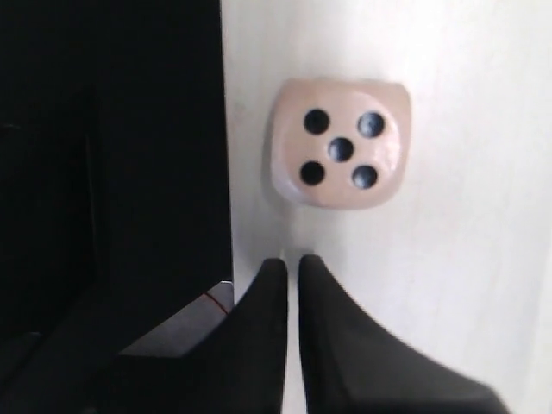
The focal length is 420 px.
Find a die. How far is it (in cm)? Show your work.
Location: (340, 137)
Opposite edges: (271, 141), (408, 146)
Size in the image = √((408 - 271)² + (146 - 141)²) = 137 px
True size ≈ 3.0 cm
Depth = focal length · true size / size in the image = 420 · 3.0 / 137 = 9.2 cm
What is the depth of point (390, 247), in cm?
12.7
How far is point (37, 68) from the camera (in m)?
0.25
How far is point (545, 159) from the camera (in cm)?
11.6
